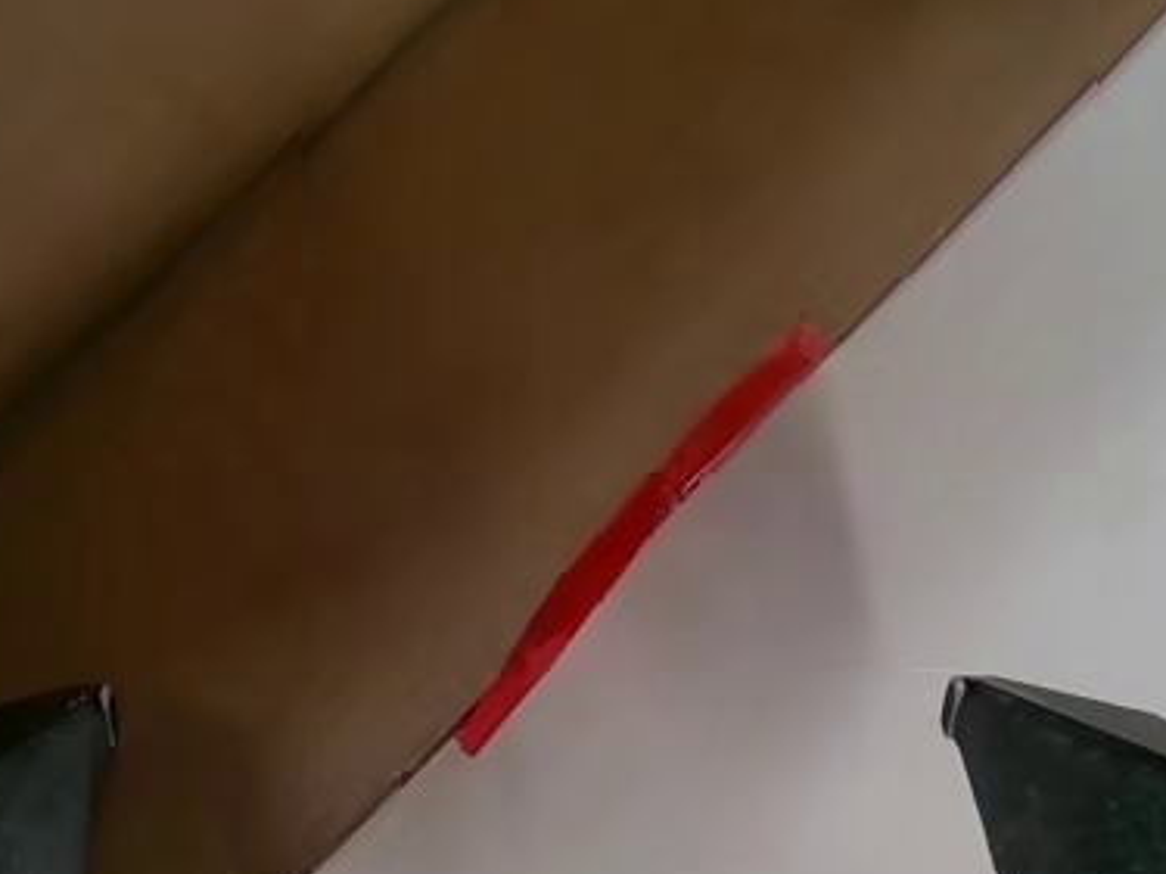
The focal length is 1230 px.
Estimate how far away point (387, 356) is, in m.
0.12
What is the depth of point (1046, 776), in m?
0.09
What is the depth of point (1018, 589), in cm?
12.7
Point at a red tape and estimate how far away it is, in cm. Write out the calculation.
Pixel: (766, 387)
Endpoints: (459, 734), (814, 329)
Size in pixels = sqrt((814 - 459)**2 + (734 - 329)**2) = 539 px
True size ~ 4.9 cm
Depth = focal length * true size / size in pixels = 1230 * 4.9 / 539 = 11.2 cm
